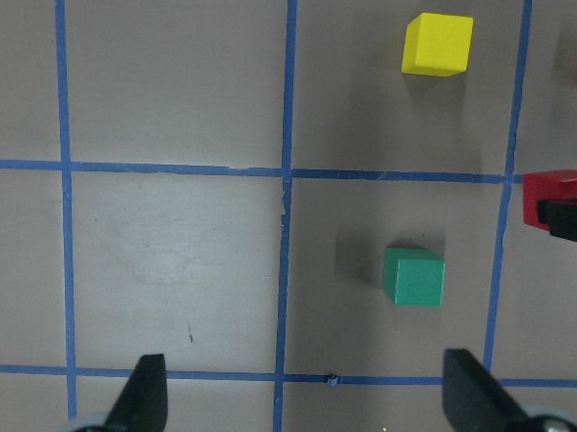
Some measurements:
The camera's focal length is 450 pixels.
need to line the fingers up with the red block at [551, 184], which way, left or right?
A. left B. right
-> B
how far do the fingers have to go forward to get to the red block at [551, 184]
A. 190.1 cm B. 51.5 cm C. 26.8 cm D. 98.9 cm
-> C
